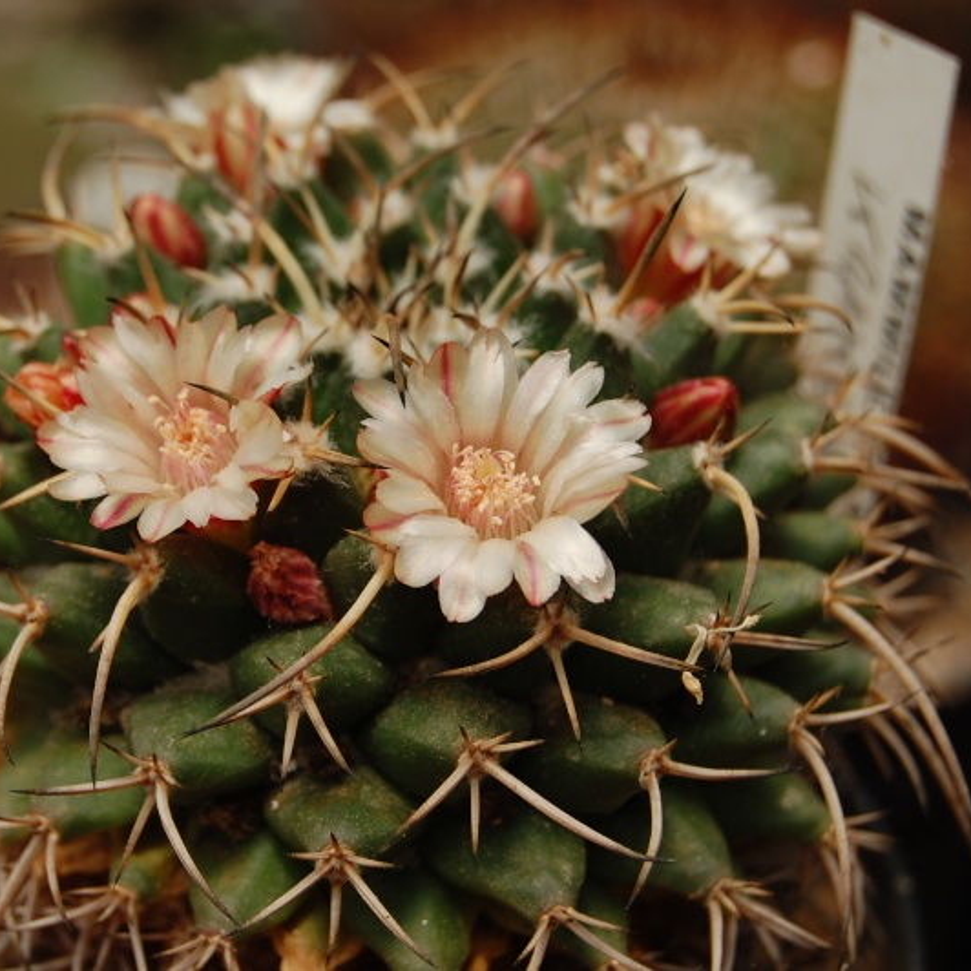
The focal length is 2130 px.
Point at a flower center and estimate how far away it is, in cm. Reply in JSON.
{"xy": [192, 444], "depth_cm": 20.8}
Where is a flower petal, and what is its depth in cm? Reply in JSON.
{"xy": [574, 555], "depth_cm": 19.4}
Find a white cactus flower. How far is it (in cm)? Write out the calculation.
Pixel: (499, 471)
Endpoints: (360, 449), (623, 490)
Size in pixels = √((623 - 360)² + (490 - 449)²) = 266 px
True size ≈ 2.5 cm
Depth = focal length · true size / size in pixels = 2130 · 2.5 / 266 = 20.0 cm
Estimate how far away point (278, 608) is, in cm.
21.2
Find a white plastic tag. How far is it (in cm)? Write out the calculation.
Pixel: (877, 214)
Endpoints: (851, 411), (902, 35)
Size in pixels = √((902 - 851)² + (411 - 35)²) = 379 px
True size ≈ 4.8 cm
Depth = focal length · true size / size in pixels = 2130 · 4.8 / 379 = 27.0 cm
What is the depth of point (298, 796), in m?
0.21
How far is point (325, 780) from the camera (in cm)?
21.1
